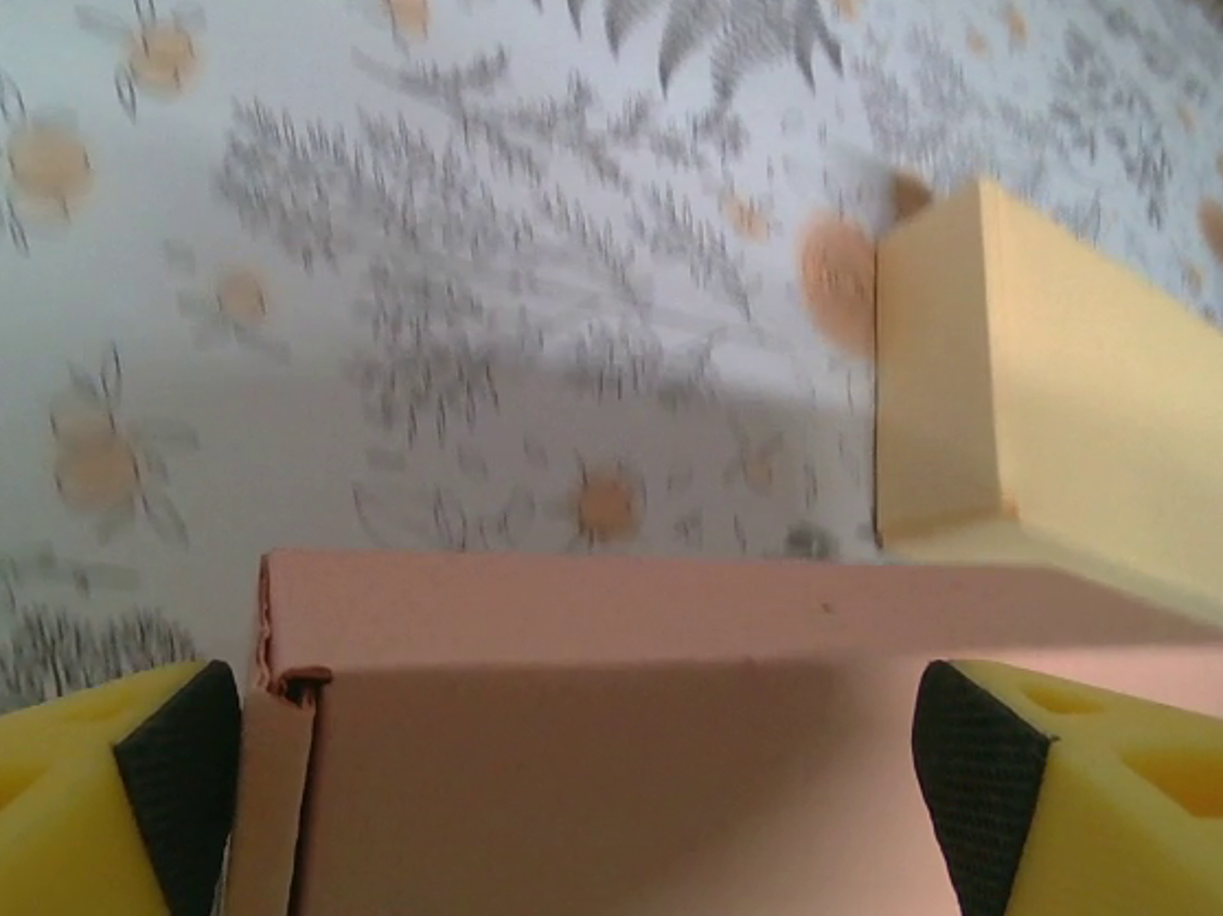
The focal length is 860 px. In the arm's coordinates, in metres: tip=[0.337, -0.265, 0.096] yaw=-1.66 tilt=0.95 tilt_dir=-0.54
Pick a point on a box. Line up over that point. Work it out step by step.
Box: at (485, 735)
Where the gripper would land: (580, 703)
Error right in the image ≈ -0.011 m
Error up in the image ≈ -0.003 m
Image right, in the arm's axes = (cos(yaw), sin(yaw)) = (cos(-1.66), sin(-1.66)) = (-0.089, -0.996)
Image up, in the arm's axes = (-sin(yaw), cos(yaw)) = (0.996, -0.089)
Move = error right × image right + error up × image up = -0.011 × (-0.089, -0.996) + (-0.003) × (0.996, -0.089) = (-0.002, 0.011) m
New position = tip + move = (0.337, -0.265) + (-0.002, 0.011) = (0.335, -0.254) m
Length of the move = √((-0.002)² + 0.011²) = 0.011 m
Lined up before moving (within 0.02 m)? 0.011 < 0.02, so yes
